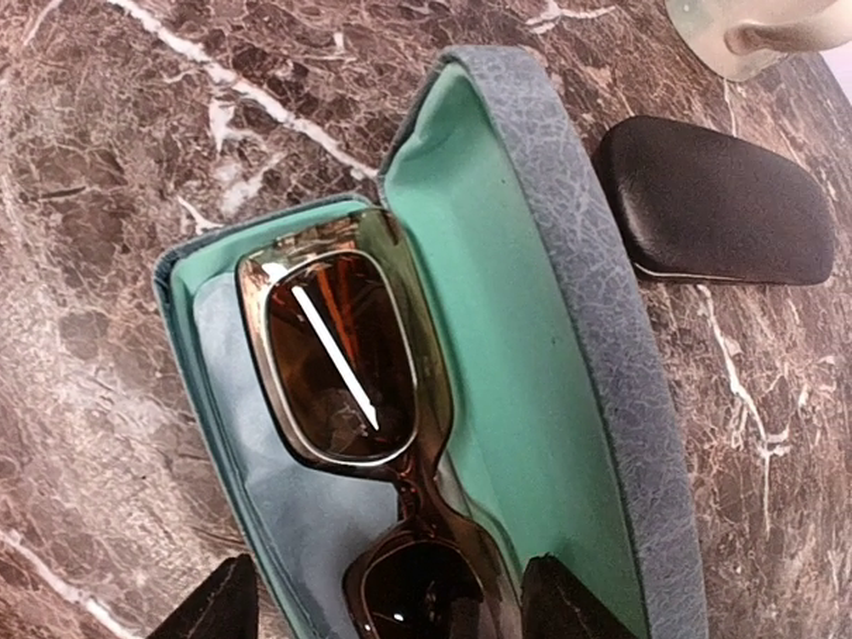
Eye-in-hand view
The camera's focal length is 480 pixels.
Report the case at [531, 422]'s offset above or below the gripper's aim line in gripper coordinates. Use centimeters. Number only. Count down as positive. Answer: -2.2
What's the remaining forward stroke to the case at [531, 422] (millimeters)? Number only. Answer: 29
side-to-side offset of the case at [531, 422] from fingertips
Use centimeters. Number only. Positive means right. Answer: 3.4
